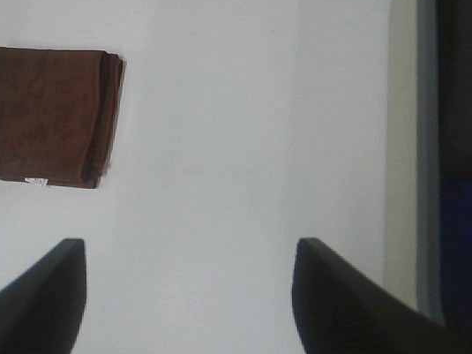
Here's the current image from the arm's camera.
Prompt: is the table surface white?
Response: yes, it's white

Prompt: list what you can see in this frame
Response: folded cloth, white tabletop, two dark gripper fingers

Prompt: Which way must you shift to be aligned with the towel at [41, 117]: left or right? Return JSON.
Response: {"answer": "left"}

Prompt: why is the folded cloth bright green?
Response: It's not green, the folded cloth is dark brown.

